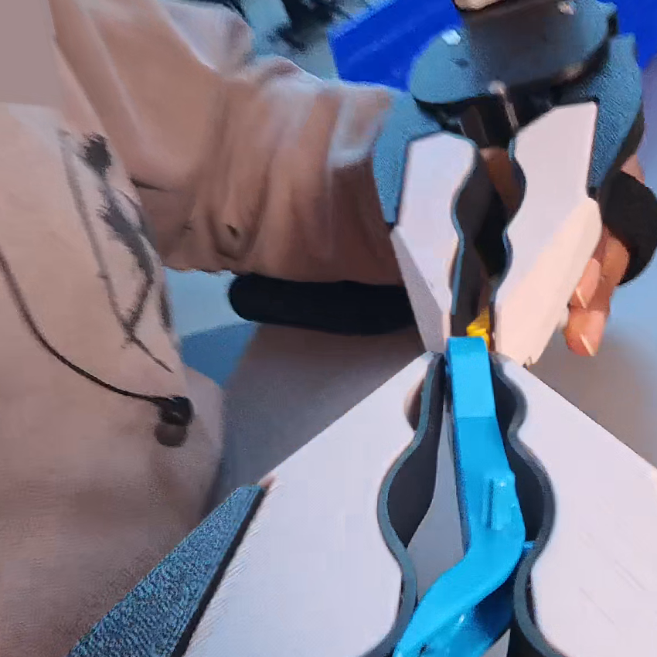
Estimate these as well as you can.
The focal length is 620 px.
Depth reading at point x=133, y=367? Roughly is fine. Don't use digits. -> Eleven inches.
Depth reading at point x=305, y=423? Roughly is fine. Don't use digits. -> Thirteen inches.
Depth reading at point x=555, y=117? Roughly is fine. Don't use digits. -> Eight inches.
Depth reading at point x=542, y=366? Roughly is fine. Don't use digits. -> Twelve inches.
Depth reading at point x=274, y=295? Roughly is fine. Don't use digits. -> Seventeen inches.
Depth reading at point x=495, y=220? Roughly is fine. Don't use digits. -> Nine inches.
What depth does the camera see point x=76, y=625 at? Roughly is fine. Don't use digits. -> Nine inches.
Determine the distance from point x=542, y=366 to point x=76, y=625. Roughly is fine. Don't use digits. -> Nine inches.
